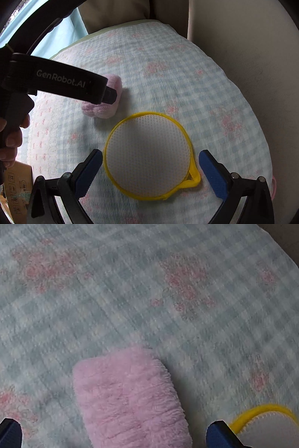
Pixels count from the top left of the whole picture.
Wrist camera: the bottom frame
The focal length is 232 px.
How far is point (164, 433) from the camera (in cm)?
10.5
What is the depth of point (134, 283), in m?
0.163
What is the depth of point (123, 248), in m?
0.169
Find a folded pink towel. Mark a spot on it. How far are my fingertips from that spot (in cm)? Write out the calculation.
Where the fingertips would meet: pixel (115, 417), depth ≈ 13.1 cm
Folded pink towel: pixel (134, 417), depth ≈ 10.6 cm
Forward = object depth - fingertip depth = 10.6 - 13.1 = -2.5 cm
Right of the fingertips ≈ 0.9 cm
Down from the fingertips ≈ -0.7 cm
Total distance = √(forward² + right² + down²) = √((-2.5)² + 0.9² + (-0.7)²) = 2.7 cm
